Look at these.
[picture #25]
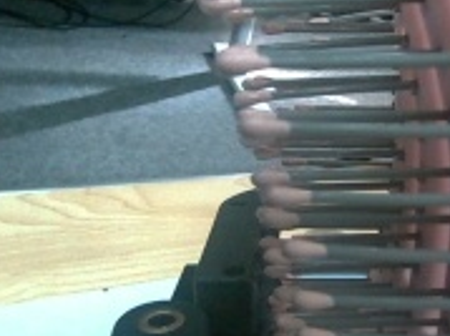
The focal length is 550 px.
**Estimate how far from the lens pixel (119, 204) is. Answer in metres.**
0.35

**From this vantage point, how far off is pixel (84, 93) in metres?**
1.54

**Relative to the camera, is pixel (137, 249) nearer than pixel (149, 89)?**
Yes

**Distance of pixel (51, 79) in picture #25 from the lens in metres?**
1.56

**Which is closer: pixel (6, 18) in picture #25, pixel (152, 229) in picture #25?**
pixel (152, 229) in picture #25

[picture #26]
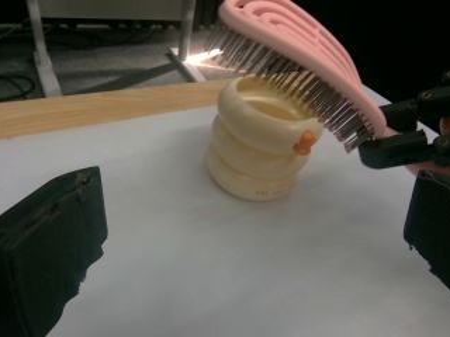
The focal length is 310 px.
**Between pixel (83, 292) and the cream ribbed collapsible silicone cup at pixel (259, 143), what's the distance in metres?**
0.18

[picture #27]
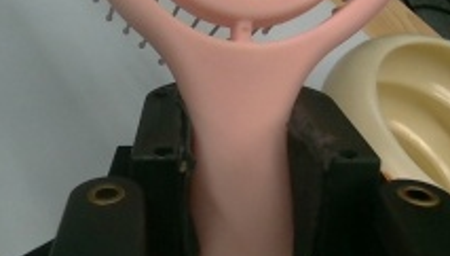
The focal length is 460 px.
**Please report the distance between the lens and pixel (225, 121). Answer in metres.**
0.08

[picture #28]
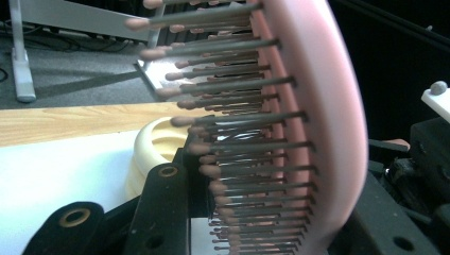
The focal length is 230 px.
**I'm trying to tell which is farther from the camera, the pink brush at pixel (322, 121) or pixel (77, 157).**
pixel (77, 157)

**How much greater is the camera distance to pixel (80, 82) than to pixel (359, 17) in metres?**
0.39

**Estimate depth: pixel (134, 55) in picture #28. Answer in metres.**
1.93

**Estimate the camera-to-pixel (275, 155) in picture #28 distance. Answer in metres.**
0.06

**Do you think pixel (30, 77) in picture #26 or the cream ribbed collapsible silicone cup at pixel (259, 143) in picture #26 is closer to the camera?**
cream ribbed collapsible silicone cup at pixel (259, 143) in picture #26

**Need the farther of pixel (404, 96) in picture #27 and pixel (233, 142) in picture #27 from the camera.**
pixel (404, 96) in picture #27

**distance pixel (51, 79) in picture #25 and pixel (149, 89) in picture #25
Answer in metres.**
0.26

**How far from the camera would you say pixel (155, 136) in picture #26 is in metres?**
0.36

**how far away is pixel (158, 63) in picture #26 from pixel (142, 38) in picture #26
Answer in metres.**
0.34

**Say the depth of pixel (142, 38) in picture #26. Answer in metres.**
1.99

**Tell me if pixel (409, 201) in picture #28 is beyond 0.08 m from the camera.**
Yes

